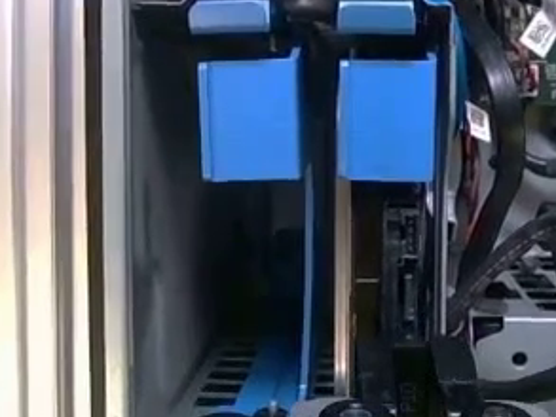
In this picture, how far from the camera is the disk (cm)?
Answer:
16.0 cm.
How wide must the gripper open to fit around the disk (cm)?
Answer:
2.0 cm.
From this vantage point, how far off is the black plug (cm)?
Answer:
16.8 cm.
